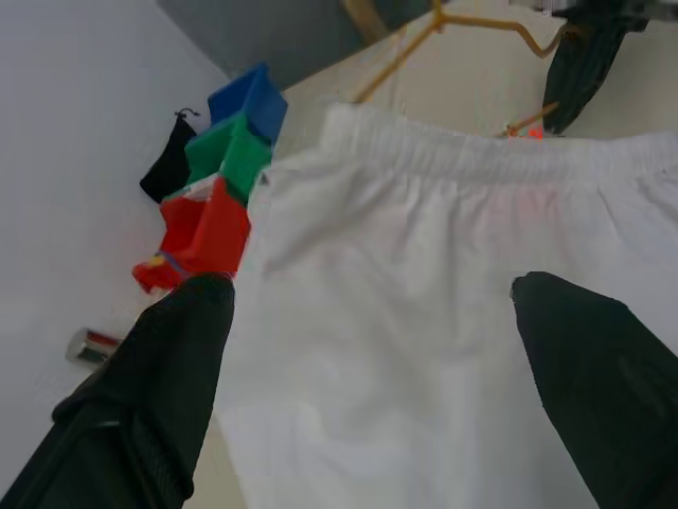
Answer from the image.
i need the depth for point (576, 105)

It's about 292 millimeters away.

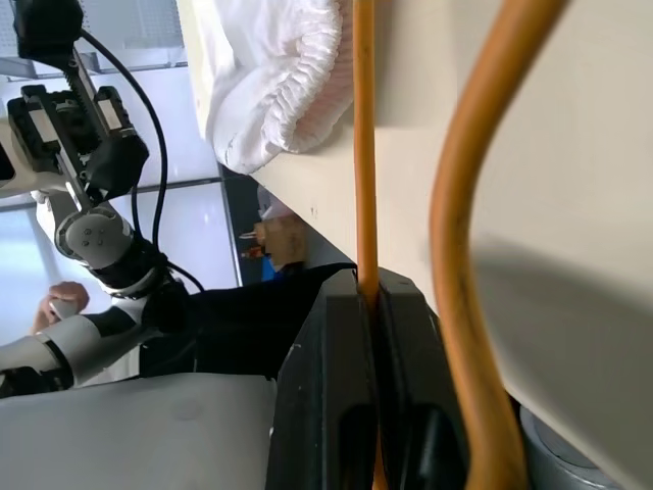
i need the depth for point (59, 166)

It's about 266 millimeters away.

